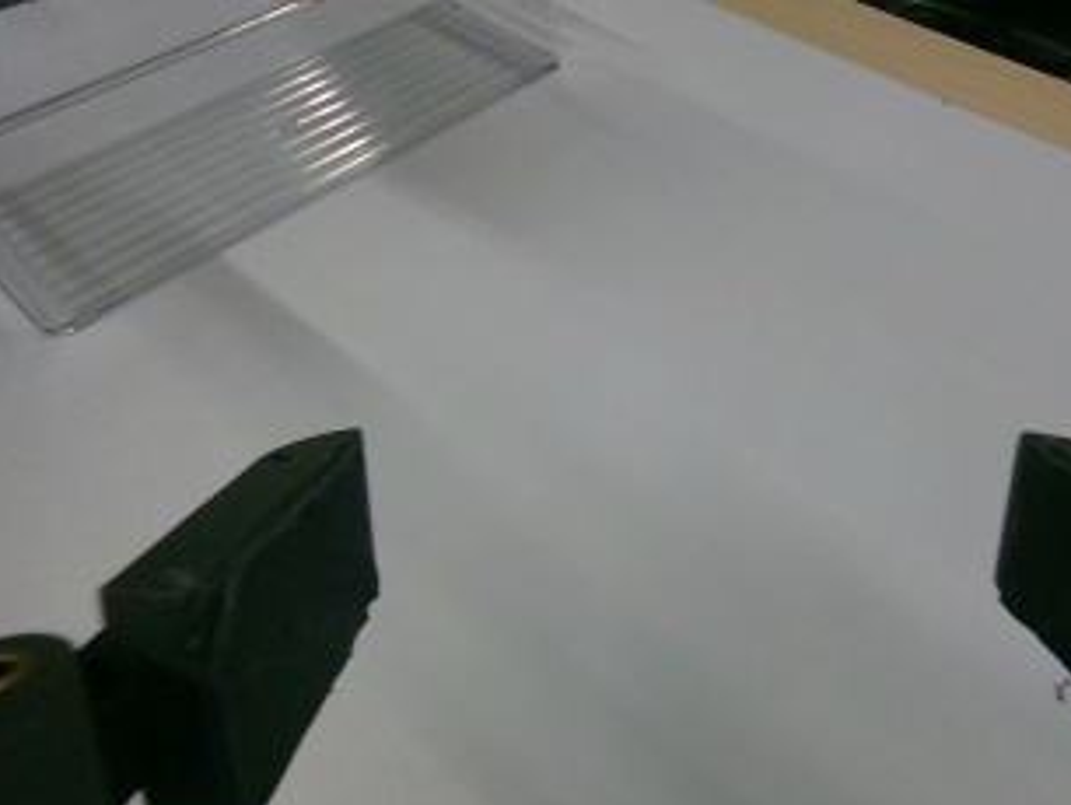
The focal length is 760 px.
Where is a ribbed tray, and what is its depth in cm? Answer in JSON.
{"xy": [120, 218], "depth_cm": 29.9}
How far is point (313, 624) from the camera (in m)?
0.08
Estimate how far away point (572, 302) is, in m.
0.28
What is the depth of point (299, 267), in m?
0.28
